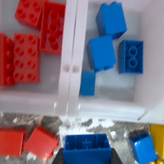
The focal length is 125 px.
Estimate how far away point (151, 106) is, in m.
0.165
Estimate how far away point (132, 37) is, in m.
0.211
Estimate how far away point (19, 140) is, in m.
0.177
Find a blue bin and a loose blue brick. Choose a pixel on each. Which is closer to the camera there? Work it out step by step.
Blue bin: pixel (161, 37), depth ≈ 15.9 cm
Loose blue brick: pixel (142, 149), depth ≈ 20.1 cm
Depths: 15.9 < 20.1
Closer to the camera: blue bin
